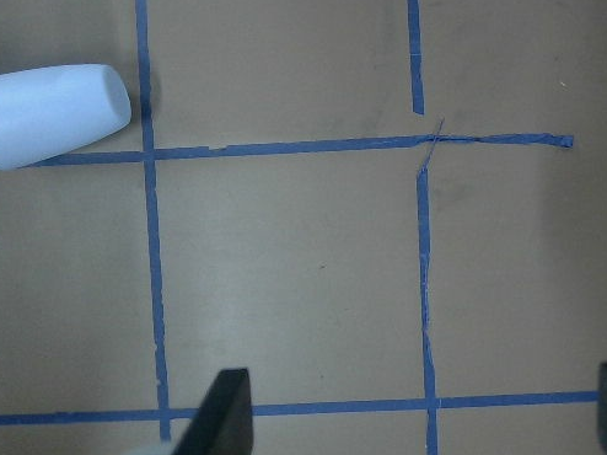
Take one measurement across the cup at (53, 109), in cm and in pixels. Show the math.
Physical size ≈ 7.2 cm
Edges: (48, 66), (60, 154)
Apparent size = √((60 − 48)² + (154 − 66)²) = 89 px
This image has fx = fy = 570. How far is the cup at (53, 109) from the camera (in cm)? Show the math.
Depth = focal length × physical size ÷ apparent size = 570 × 7.2 ÷ 89 = 46.1 cm
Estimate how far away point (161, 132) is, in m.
0.51
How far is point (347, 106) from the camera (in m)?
0.51
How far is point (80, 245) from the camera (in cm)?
51.6
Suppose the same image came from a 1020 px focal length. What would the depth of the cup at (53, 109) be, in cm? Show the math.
Depth = focal length × physical size ÷ apparent size = 1020 × 7.2 ÷ 89 = 82.5 cm
